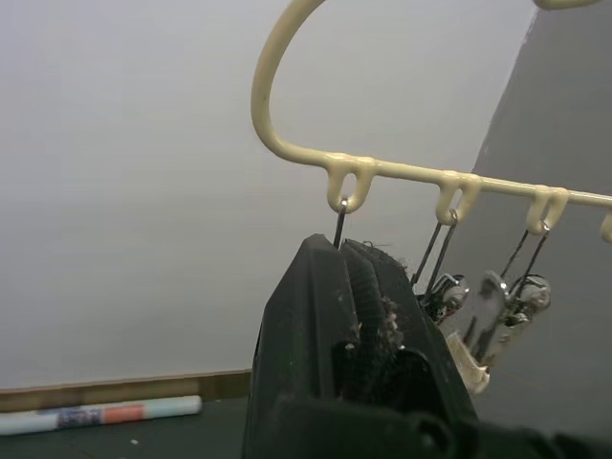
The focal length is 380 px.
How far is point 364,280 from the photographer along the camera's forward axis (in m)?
0.076

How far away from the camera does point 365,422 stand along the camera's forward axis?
47 millimetres

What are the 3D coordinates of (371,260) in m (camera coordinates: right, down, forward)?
(0.015, 0.007, 0.083)

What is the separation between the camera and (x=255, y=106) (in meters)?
0.120

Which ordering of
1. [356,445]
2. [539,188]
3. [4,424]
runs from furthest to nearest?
[4,424] > [539,188] > [356,445]

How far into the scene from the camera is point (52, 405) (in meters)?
0.833

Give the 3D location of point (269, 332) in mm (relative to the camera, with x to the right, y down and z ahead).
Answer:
(-7, 19, 68)

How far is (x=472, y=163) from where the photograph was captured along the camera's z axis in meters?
0.942

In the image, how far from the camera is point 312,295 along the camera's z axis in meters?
0.069

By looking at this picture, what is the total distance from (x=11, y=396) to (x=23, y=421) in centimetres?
6.3

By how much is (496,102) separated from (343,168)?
93.8 centimetres

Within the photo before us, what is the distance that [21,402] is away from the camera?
2.652ft

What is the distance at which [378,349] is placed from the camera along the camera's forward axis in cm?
6.4

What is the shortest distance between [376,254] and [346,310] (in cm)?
2.3

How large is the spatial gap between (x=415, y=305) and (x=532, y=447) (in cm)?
2.9

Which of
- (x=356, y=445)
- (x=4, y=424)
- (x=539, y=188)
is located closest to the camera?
(x=356, y=445)

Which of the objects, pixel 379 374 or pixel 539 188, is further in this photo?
pixel 539 188

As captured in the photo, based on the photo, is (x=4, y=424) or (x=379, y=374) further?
(x=4, y=424)

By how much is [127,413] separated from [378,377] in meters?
1.010

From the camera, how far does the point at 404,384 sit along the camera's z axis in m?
0.064

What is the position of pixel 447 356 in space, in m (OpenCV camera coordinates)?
(0.026, 0.023, 0.066)

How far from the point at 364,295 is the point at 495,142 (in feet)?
3.142
